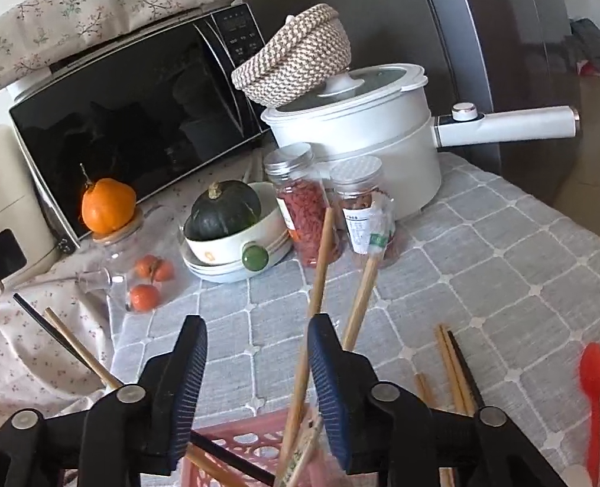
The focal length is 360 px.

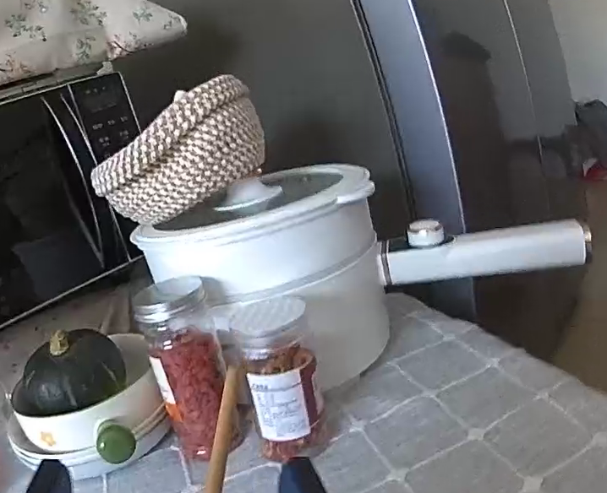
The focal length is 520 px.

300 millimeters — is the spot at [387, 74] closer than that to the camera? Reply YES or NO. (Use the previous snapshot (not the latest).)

NO

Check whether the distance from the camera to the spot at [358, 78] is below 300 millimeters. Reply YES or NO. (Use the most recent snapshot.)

NO

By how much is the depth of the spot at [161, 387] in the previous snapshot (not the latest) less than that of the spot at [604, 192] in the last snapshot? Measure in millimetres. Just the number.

1950

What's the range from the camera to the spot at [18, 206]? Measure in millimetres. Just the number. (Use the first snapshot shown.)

480

